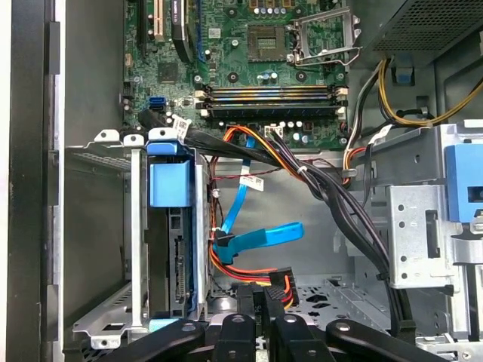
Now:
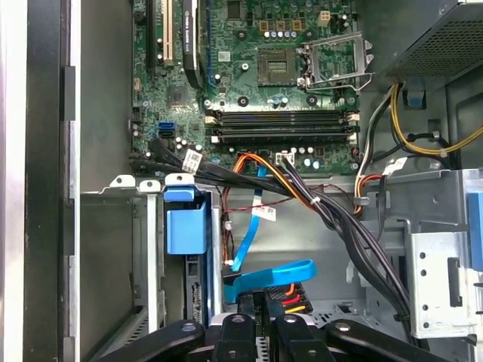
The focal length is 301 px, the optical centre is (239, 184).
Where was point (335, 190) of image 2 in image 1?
[324, 165]
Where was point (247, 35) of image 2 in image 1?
[237, 12]
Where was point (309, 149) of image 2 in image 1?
[298, 123]
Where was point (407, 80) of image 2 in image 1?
[395, 55]
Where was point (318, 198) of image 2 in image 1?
[305, 167]
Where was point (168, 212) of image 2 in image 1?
[151, 165]
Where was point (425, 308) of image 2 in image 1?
[403, 259]
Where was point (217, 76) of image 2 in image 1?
[207, 52]
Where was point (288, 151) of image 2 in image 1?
[277, 125]
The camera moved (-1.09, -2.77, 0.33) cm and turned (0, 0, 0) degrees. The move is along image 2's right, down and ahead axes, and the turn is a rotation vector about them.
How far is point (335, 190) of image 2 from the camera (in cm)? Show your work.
Same point in image 1: (324, 165)
Lens distortion: small
With the camera's turn undone = (324, 165) rotated by (0, 0, 0) degrees = (324, 165)
Parallax in y = 165 - 190 = -25 px
Pixels from centre = 165 - 184 = -19 px
Depth = (focal length * move down - pixels from centre * move ahead) / parallax = (301 * (-2.77) - (-19) * 0.33) / (-25) = (-833.77 - (-6.27)) / (-25) = -827.5 / (-25) = 33.1 cm
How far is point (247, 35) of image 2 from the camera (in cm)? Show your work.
Same point in image 1: (237, 12)
Lens distortion: small
With the camera's turn undone = (237, 12) rotated by (0, 0, 0) degrees = (237, 12)
Parallax in y = 12 - 35 = -23 px
Pixels from centre = 12 - 184 = -172 px
Depth = (focal length * move down - pixels from centre * move ahead) / parallax = (301 * (-2.77) - (-172) * 0.33) / (-23) = (-833.77 - (-56.76)) / (-23) = -777.01 / (-23) = 33.8 cm
